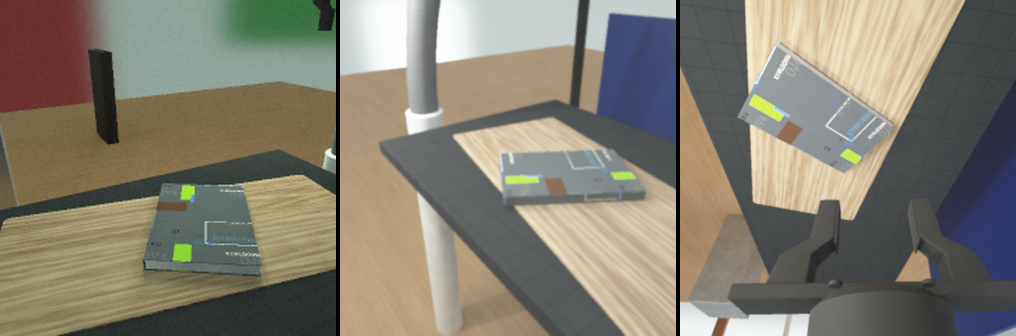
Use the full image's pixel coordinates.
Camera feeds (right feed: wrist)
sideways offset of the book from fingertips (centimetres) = 8.9 to the left
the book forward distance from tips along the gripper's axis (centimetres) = 27.5
